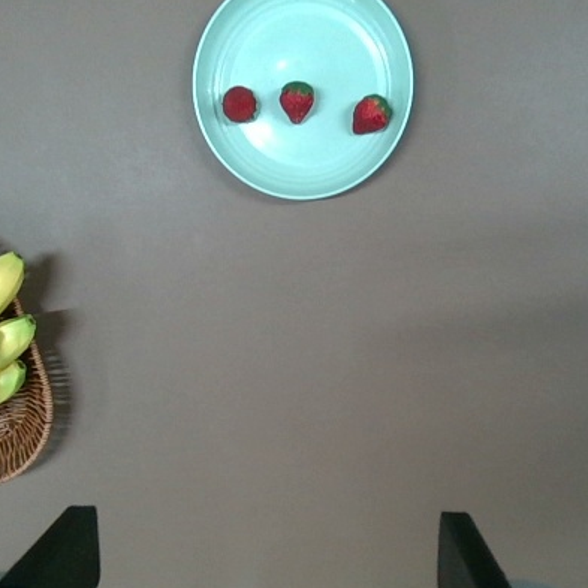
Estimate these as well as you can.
> Q: in the gripper's frame, how should the end effector translate to align with the berries at [241, 105]?
Left 4.8 cm; up 22.9 cm.
> camera to the berries at [241, 105] distance pls
~52.0 cm.
